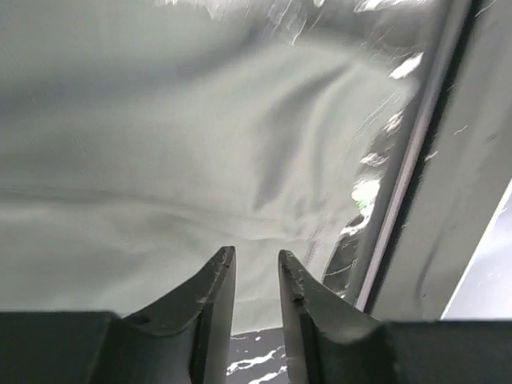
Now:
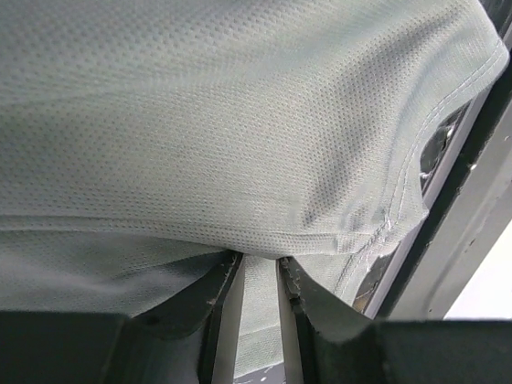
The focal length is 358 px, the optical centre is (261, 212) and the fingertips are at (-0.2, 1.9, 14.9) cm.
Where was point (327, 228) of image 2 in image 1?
[273, 214]
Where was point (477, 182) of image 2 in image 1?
[440, 170]
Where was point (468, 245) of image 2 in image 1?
[450, 230]
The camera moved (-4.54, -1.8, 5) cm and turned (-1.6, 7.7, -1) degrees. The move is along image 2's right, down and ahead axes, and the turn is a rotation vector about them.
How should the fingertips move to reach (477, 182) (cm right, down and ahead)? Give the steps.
Same point in image 1: (440, 170)
Lens distortion: small
Corrected for the turn = (440, 170) rotated by (1.6, -7.7, 1) degrees = (385, 165)
Disparity in x = 385 - 477 = -92 px
Pixels from centre = 385 - 261 = 124 px
Depth = (focal length × move right - pixels from centre × move ahead) / disparity = (358 × (-4.54) - 124 × 5) / (-92) = (-1625.32 - 620) / (-92) = -2245.32 / (-92) = 24.4 cm
Right of the camera ≈ 14.9 cm
Down from the camera ≈ -2.1 cm
Offset = (right, down, depth) - fingertips = (14.9, -2.1, 24.4) - (-0.2, 1.9, 14.9) = (15.1, -4.0, 9.5) cm
Between the fingers? no
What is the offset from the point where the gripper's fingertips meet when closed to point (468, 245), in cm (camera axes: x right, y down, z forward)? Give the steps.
Same point in image 1: (450, 230)
Lens distortion: small
Corrected for the turn = (450, 230) rotated by (1.6, -7.7, 1) degrees = (392, 222)
Disparity in x = 392 - 468 = -76 px
Pixels from centre = 392 - 261 = 131 px
Depth = (focal length × move right - pixels from centre × move ahead) / disparity = (358 × (-4.54) - 131 × 5) / (-76) = (-1625.32 - 655) / (-76) = -2280.32 / (-76) = 30.0 cm
Right of the camera ≈ 17.5 cm
Down from the camera ≈ 2.8 cm
Offset = (right, down, depth) - fingertips = (17.5, 2.8, 30.0) - (-0.2, 1.9, 14.9) = (17.7, 0.9, 15.1) cm
Between the fingers? no
